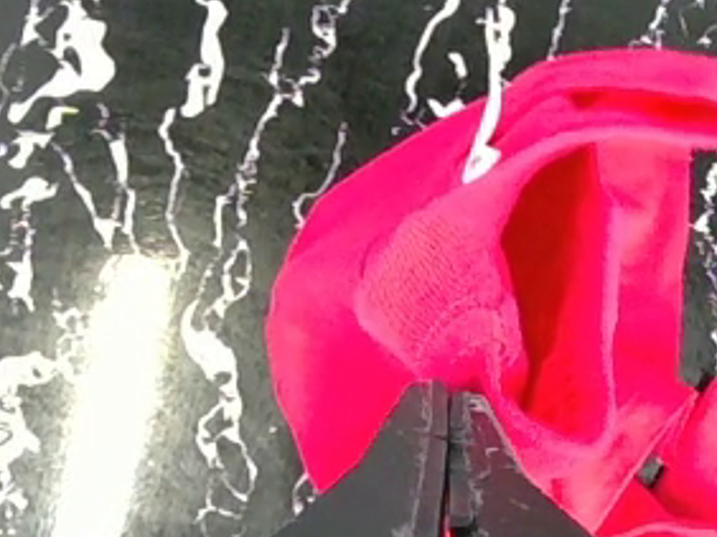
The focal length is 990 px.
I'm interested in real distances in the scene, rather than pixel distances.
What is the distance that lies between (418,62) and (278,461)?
0.19 m

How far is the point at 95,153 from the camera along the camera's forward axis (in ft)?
1.46

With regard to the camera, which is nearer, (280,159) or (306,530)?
(306,530)

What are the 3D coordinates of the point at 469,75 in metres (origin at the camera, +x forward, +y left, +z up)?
(0.445, -0.050, 0.087)

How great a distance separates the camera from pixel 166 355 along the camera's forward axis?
44.6 centimetres

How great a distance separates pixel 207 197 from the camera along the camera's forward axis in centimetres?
44.5

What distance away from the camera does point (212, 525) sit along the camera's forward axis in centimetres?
44.6

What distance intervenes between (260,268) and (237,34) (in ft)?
0.34

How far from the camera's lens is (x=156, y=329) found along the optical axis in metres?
0.45

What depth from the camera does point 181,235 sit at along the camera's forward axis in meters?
0.45

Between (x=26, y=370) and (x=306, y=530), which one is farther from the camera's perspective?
(x=26, y=370)

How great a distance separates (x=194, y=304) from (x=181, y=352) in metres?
0.02

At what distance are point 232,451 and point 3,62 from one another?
0.640 ft

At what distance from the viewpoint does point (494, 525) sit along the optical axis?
3.62 inches

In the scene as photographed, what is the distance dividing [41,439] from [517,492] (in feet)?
1.24

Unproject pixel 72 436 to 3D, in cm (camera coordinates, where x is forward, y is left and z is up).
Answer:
(44.6, 12.4, -7.4)

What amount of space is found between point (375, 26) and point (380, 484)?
36.4 cm

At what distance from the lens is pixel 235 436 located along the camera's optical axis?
0.45 metres

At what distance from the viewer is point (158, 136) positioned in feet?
1.46

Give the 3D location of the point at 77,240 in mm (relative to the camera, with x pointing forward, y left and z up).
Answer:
(446, 121, 12)
